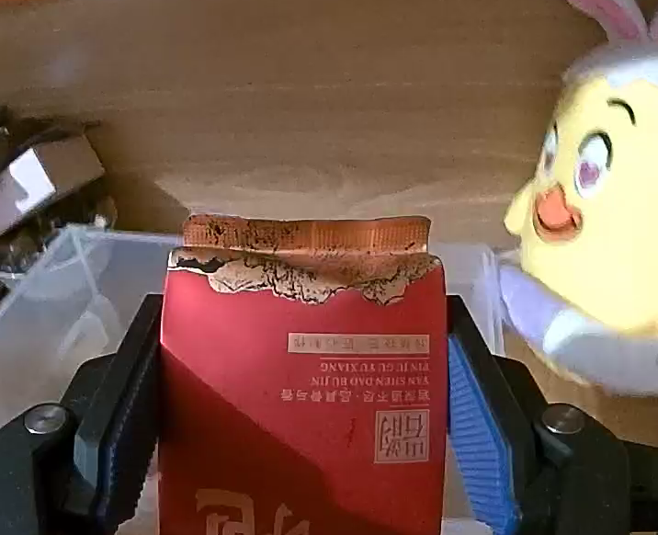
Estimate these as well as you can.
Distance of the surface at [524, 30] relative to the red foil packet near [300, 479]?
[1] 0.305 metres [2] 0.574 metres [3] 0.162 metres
1

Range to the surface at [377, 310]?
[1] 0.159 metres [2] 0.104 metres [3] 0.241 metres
2

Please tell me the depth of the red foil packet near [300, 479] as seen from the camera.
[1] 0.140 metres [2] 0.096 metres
2

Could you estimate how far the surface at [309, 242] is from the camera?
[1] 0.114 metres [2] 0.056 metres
1

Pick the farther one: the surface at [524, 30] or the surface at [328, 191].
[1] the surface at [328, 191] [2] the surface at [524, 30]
1

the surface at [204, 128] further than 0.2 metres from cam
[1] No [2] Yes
2

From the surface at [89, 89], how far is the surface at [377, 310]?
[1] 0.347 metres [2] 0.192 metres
1

